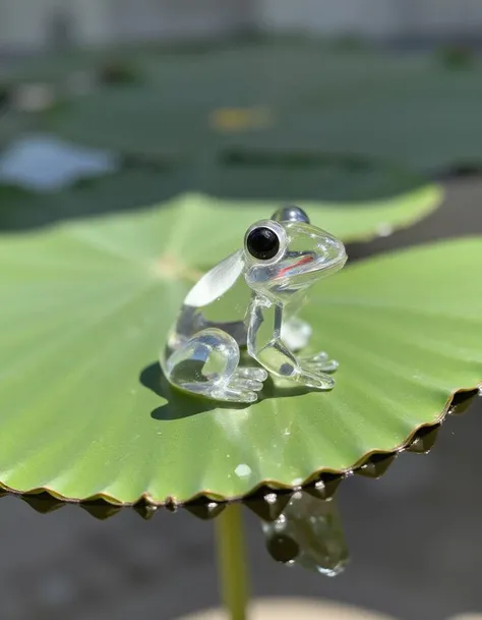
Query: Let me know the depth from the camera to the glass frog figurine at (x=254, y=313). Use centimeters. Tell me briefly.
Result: Estimated at 18.7 cm.
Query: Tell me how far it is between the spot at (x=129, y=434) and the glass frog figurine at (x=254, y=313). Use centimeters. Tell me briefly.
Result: I'd say 2.8 cm.
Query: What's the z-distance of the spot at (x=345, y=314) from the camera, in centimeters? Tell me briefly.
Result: 20.7 cm.
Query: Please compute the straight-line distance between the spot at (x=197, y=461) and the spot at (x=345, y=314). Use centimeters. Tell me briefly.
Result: Looks like 5.0 cm.
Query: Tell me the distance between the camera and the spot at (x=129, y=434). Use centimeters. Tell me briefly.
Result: Around 17.6 cm.
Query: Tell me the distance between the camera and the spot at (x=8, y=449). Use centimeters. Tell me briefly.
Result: It's 17.6 cm away.
